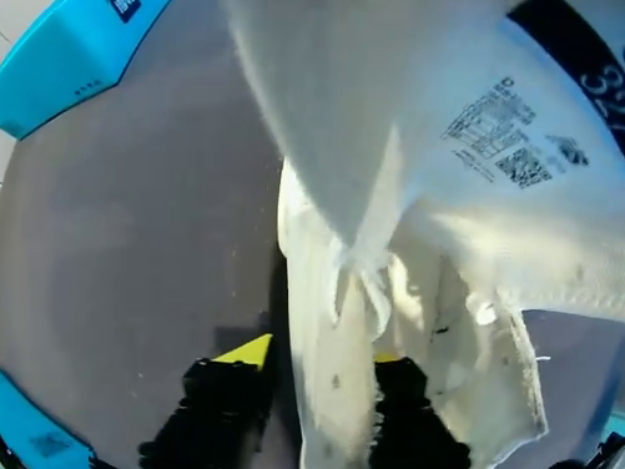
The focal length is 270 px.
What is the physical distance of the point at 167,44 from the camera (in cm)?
21.8

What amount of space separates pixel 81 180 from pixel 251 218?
0.640ft

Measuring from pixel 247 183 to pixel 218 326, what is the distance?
0.096 metres

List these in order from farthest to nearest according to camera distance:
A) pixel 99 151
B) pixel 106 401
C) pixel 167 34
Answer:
1. pixel 167 34
2. pixel 99 151
3. pixel 106 401

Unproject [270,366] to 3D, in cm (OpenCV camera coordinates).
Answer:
(-1.8, 5.7, 10.3)

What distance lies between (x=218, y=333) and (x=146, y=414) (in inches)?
4.10

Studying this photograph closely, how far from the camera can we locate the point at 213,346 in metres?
0.151

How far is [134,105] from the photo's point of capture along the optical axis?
0.198 metres

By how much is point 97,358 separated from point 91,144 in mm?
211

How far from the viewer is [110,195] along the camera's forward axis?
177 millimetres

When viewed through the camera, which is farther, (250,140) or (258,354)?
(250,140)

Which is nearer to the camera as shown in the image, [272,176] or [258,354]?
[258,354]

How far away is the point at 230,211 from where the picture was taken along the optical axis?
17.0cm

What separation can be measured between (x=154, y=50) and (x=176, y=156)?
186 millimetres

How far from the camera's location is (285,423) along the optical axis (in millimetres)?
139

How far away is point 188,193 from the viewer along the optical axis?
17.4 cm

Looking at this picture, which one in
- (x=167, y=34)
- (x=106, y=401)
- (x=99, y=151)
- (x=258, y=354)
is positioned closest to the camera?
(x=258, y=354)

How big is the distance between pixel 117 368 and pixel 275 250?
0.163 meters

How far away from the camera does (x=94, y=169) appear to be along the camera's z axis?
18.5cm

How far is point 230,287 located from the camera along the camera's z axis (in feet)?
0.522

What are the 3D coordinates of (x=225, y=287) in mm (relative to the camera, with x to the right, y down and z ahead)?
(-55, 34, 159)

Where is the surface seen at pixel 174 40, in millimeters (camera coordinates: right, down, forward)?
(-163, -233, 219)

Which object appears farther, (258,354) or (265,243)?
(265,243)
